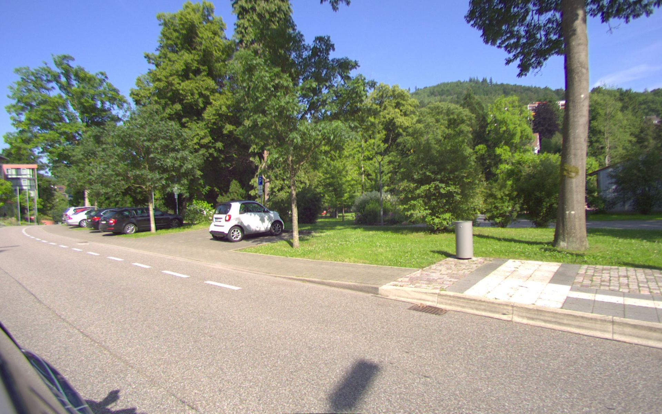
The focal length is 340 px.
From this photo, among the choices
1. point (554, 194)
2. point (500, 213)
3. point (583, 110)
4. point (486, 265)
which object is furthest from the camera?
point (500, 213)

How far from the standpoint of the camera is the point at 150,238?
54.2 ft

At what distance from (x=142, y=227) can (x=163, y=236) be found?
3396mm

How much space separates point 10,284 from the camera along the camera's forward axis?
7.27 meters

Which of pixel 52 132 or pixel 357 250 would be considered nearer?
pixel 357 250

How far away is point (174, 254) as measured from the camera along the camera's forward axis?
1113cm

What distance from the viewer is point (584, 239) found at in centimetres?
758

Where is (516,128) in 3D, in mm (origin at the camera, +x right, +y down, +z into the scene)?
(43944, -17307, 79282)

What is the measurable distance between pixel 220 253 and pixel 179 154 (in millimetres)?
8743

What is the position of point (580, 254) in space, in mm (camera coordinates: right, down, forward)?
(5299, 974, 7169)

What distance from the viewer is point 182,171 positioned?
58.1 ft

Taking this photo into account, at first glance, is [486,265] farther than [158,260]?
No

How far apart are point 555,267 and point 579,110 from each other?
3663 mm

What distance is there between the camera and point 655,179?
1766 cm

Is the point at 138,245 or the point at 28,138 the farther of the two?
the point at 28,138

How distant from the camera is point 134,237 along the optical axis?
1738 centimetres

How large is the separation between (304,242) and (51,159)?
119ft

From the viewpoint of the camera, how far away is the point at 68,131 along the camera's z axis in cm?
3457

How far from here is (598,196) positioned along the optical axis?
18.6 metres

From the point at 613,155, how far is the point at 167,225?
85.2m

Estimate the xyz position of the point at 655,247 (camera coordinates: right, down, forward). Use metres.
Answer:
(6.97, 0.87, 7.28)

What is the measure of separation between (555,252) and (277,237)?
956cm

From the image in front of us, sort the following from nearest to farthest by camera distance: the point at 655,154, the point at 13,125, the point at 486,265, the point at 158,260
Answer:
the point at 486,265 → the point at 158,260 → the point at 655,154 → the point at 13,125
